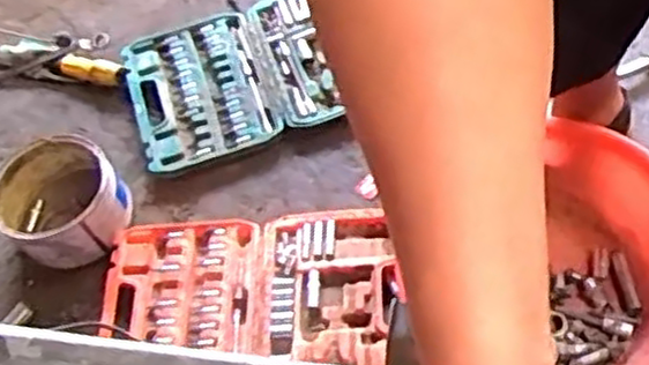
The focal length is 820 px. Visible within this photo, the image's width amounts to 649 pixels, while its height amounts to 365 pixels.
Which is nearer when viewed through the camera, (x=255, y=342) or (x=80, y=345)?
(x=80, y=345)

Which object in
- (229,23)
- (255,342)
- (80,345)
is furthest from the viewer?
(229,23)

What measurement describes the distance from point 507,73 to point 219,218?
0.844 m

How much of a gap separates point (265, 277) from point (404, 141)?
0.765 m

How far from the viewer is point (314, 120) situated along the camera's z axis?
1.190 m

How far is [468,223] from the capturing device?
1.042 ft

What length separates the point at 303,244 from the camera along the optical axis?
3.562 feet

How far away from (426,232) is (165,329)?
2.576 ft

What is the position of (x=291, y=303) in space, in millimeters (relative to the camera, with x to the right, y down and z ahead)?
(-39, 151, 1042)

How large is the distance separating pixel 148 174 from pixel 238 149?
13.2cm

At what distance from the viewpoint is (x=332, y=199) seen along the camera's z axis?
1121 mm

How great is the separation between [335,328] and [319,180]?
22.2 centimetres

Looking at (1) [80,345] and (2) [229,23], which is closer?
(1) [80,345]

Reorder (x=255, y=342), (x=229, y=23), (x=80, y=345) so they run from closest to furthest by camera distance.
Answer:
(x=80, y=345)
(x=255, y=342)
(x=229, y=23)

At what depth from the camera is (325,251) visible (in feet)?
3.519

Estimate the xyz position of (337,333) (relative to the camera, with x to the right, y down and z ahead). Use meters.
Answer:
(0.019, 0.185, 1.016)

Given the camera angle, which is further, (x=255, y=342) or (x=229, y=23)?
(x=229, y=23)

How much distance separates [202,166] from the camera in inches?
46.23

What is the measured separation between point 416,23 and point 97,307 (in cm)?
86.2

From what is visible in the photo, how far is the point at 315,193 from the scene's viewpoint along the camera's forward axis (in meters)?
1.135

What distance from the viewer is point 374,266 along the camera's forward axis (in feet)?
3.469

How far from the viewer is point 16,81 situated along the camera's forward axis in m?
1.308

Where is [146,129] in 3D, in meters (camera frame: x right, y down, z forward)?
(-0.250, -0.075, 1.202)
